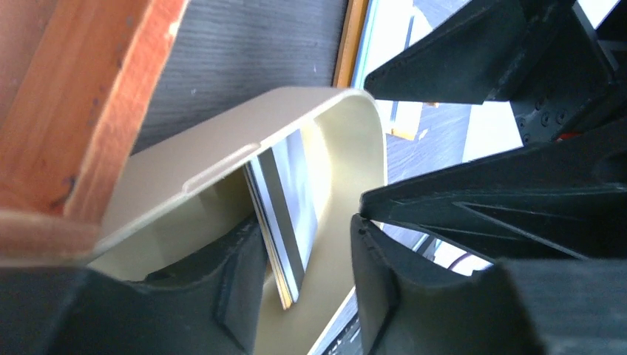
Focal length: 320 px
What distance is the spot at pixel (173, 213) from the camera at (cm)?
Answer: ~11.4 centimeters.
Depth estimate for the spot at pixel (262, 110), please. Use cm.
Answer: ~11.8 centimeters.
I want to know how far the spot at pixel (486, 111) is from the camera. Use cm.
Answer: ~57.7 centimeters.
